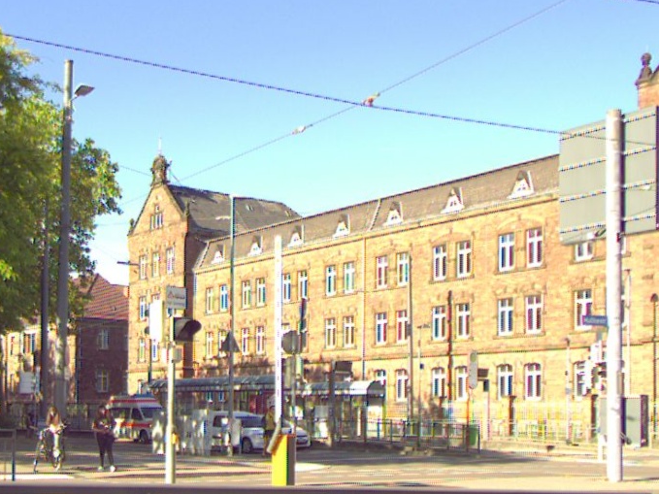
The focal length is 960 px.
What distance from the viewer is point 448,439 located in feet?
126

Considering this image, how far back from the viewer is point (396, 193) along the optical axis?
229ft

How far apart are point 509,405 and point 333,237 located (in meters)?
21.2

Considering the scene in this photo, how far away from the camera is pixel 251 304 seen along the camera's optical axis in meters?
78.8

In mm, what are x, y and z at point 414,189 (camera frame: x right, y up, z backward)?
(5447, 3556, -68457)

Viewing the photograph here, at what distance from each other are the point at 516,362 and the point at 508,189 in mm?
10023

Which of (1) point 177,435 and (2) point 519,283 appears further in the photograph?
(2) point 519,283

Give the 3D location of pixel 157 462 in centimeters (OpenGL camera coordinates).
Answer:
(-420, -510, -2315)

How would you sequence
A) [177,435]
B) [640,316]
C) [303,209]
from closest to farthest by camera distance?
[177,435]
[640,316]
[303,209]

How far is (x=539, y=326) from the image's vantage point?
5908cm

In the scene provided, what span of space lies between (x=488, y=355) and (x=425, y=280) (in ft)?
22.7

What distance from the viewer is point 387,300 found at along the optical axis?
6793 centimetres

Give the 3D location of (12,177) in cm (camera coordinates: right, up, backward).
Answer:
(-1007, 225, -2974)

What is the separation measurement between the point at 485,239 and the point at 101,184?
27299mm

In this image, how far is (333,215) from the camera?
73124 millimetres

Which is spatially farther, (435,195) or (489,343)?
(435,195)

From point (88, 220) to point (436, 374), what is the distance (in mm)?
29866

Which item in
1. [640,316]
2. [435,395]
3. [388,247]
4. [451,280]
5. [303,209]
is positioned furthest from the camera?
[303,209]

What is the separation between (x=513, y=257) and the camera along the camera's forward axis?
201ft

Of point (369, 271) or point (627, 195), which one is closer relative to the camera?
point (627, 195)

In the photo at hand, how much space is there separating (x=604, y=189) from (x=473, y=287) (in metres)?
42.1

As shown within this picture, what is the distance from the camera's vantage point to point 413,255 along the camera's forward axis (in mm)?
66773

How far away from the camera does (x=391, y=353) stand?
6709cm
